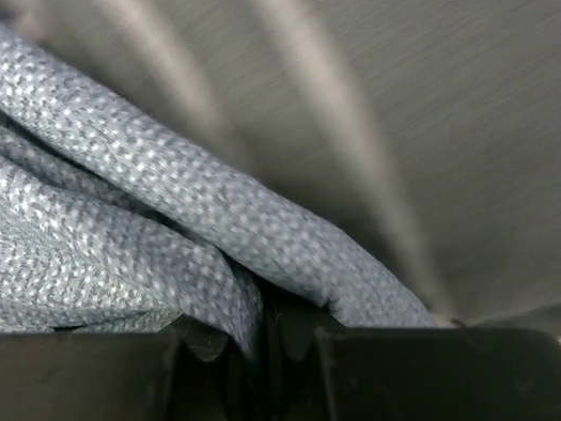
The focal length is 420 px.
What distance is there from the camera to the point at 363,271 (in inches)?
3.99

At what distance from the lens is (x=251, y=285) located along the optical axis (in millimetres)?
100

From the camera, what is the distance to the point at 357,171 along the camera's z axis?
0.132 meters

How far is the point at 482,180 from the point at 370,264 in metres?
0.049

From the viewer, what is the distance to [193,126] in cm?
13.3

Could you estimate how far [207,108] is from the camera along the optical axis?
131 mm

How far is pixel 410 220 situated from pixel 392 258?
15mm

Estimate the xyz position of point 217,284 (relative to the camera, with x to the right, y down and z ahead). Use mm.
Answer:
(-14, 16, 93)

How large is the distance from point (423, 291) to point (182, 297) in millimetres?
93

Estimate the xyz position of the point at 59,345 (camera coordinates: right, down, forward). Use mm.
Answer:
(-18, 11, 33)

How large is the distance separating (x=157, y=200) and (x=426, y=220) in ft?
0.276

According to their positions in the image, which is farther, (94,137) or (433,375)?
(94,137)

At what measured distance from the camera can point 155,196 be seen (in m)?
0.099

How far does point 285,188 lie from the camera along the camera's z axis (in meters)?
0.137

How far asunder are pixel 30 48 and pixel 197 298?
80 mm

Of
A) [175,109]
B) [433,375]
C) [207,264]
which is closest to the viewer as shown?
[433,375]

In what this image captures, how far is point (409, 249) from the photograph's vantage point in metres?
0.141

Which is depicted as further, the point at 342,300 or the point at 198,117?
the point at 198,117

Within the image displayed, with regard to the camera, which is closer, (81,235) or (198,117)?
(81,235)

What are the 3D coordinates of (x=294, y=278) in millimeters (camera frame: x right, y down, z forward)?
(3, 15, 96)

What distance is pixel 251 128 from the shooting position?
13.2 centimetres

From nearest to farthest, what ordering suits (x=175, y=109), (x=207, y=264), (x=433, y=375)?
(x=433, y=375) → (x=207, y=264) → (x=175, y=109)
